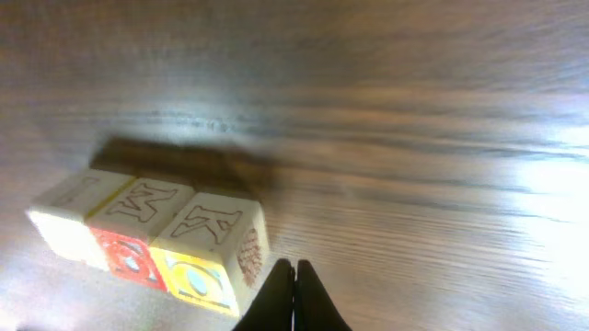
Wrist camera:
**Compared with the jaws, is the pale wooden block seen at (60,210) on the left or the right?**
Left.

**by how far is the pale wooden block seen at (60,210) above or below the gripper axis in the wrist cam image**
Up: 10 mm.

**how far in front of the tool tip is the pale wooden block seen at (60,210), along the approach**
21 mm.

